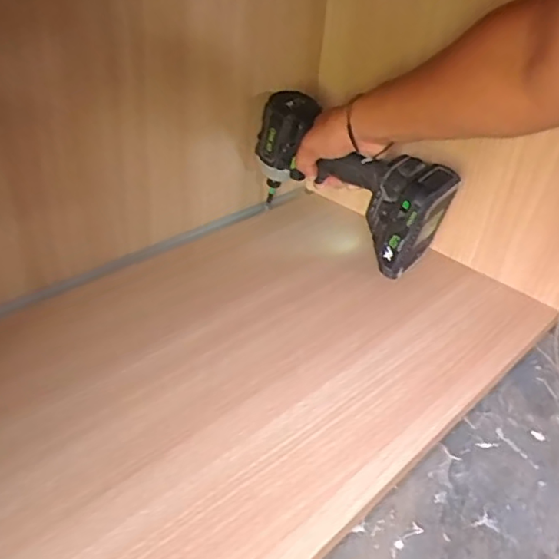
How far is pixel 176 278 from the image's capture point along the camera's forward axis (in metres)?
0.599

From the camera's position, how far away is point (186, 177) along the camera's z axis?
2.126 ft

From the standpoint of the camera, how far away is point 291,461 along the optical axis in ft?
1.407

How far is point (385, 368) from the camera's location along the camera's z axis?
20.43 inches

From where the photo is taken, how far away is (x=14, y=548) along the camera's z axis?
1.177 feet

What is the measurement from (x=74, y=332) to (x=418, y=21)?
1.564ft

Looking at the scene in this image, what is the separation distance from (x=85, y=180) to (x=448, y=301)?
0.394 meters

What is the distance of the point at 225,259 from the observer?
62.9 centimetres

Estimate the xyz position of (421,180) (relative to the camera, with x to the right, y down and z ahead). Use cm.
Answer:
(14.3, -10.0, 57.3)

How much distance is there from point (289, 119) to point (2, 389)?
39.7 cm

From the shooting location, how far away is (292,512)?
0.394m

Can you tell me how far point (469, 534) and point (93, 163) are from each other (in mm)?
457

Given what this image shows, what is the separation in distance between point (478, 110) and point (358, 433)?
263 mm

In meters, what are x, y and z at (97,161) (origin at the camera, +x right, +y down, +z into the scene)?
(-0.174, -0.113, 0.546)

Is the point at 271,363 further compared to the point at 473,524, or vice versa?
the point at 271,363

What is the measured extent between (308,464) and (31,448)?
20.6cm

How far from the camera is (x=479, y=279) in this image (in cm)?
64.8

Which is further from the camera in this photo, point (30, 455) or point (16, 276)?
point (16, 276)

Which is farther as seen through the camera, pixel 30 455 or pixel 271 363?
pixel 271 363

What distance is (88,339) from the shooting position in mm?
515

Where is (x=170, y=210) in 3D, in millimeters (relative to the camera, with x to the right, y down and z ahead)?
(-125, -80, 656)

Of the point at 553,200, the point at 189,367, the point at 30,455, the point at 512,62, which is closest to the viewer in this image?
the point at 512,62

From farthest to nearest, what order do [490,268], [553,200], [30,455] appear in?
[490,268] → [553,200] → [30,455]
